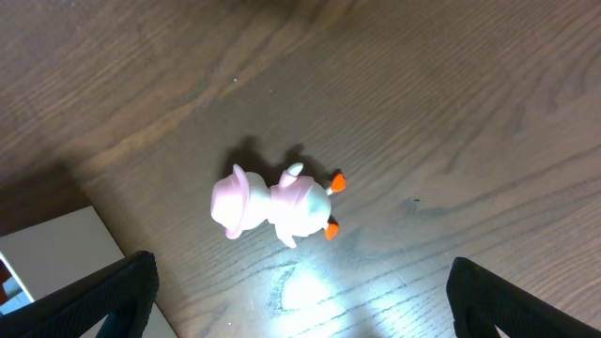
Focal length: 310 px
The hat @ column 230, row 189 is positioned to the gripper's left.
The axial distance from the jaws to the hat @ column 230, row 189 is 6.1 inches.
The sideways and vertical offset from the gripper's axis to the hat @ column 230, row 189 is 2.3 inches to the left and 2.0 inches down.
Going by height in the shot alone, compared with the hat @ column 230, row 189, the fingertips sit lower.
